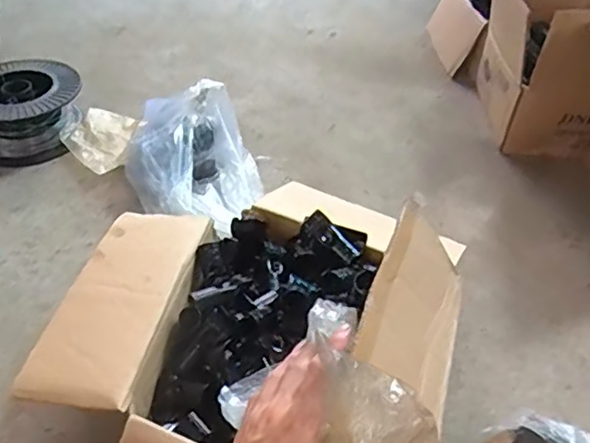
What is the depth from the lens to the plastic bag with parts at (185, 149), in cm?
97.1
